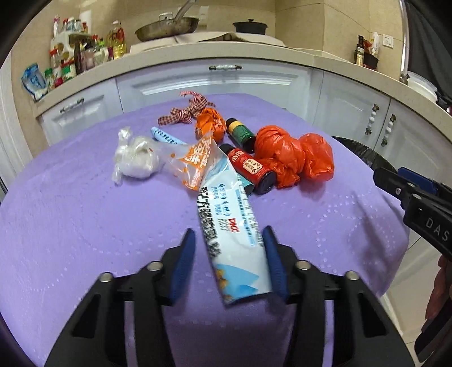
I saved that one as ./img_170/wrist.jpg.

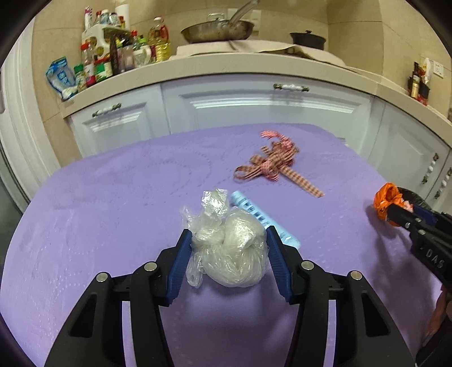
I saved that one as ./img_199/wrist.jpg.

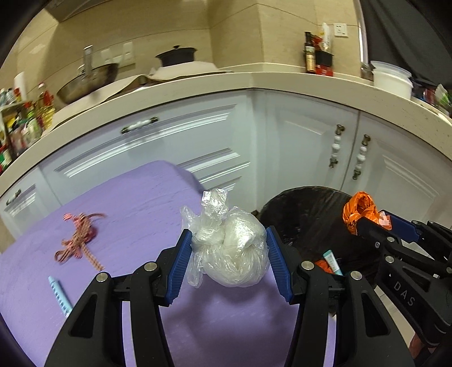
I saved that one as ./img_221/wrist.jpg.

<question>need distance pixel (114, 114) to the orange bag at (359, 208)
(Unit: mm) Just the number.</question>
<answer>558</answer>
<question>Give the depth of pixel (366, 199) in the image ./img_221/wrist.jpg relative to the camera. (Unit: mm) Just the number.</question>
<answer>140</answer>
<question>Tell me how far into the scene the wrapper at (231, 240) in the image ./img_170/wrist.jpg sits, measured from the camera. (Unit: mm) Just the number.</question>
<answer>103</answer>
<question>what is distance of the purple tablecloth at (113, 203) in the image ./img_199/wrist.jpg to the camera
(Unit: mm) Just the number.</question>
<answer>204</answer>
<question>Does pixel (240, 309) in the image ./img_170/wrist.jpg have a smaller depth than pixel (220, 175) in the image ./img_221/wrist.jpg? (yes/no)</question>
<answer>Yes.</answer>
